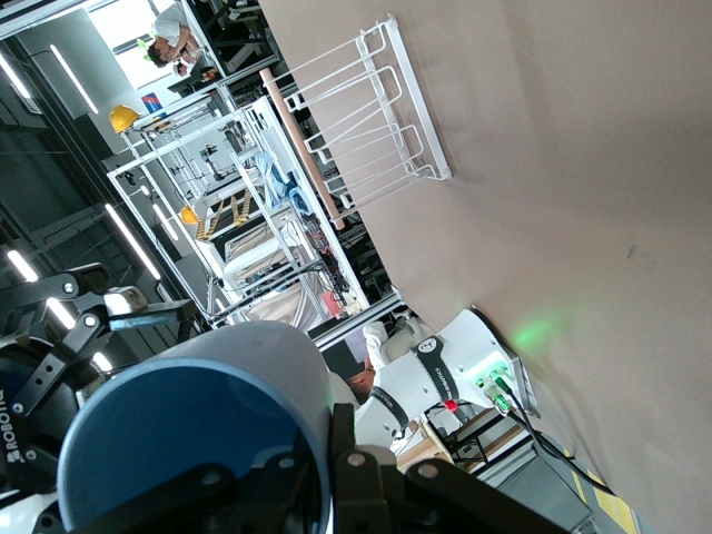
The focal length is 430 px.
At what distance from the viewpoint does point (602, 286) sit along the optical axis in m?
0.45

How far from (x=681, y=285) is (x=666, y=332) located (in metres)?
0.07

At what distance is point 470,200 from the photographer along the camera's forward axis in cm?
63.1

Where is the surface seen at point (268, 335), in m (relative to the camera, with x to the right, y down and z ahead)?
(-0.036, 0.026, 0.170)

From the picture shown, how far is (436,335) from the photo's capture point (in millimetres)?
884

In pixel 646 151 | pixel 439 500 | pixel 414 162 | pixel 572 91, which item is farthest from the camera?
pixel 414 162

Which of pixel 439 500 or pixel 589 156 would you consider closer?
pixel 439 500

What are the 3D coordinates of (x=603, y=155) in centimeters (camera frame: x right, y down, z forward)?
(20.5, -9.5, 35.7)

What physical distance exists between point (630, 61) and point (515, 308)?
1.465 feet

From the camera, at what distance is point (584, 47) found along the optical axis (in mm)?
320

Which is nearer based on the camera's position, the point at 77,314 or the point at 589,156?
the point at 77,314

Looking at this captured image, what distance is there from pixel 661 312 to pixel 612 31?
0.801 feet

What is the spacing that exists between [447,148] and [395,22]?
17.8 centimetres

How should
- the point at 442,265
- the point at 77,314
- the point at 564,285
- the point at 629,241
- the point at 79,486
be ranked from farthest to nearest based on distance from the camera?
the point at 442,265 → the point at 564,285 → the point at 629,241 → the point at 77,314 → the point at 79,486

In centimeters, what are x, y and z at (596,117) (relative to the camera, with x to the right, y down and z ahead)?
(19.1, -12.2, 34.3)

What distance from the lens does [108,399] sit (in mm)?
141

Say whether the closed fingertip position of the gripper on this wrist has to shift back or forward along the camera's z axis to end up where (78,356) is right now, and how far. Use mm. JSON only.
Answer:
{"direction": "forward", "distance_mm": 102}

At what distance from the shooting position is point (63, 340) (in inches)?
10.53

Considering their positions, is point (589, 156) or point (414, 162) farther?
point (414, 162)

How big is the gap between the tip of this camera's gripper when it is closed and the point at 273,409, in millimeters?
69

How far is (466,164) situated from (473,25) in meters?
0.19

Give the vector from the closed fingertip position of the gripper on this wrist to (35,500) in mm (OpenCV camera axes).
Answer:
(-181, 78, 90)

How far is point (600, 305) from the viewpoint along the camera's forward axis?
0.47 m

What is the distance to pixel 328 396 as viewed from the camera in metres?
0.16

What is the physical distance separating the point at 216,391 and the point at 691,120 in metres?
0.33

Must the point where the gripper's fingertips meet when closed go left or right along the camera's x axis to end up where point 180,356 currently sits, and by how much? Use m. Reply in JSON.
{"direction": "left", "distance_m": 0.043}

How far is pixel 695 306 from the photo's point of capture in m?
0.35
